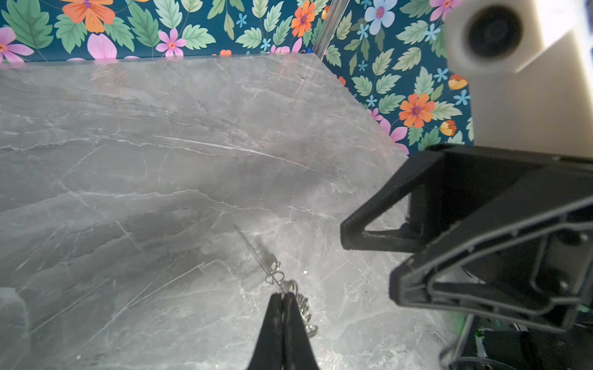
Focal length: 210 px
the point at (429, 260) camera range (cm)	8.4
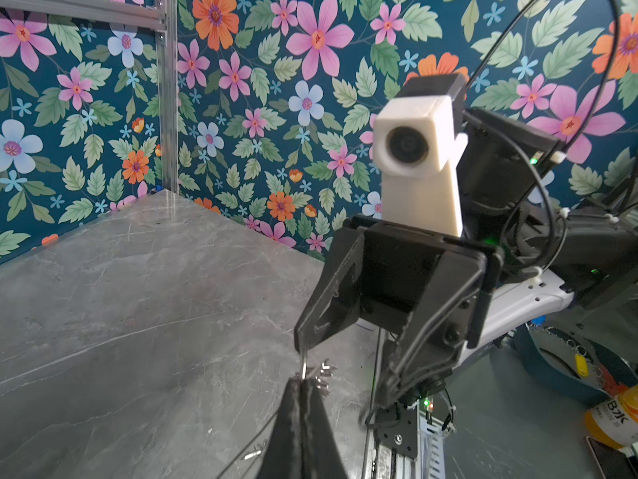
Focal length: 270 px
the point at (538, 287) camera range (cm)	34.5
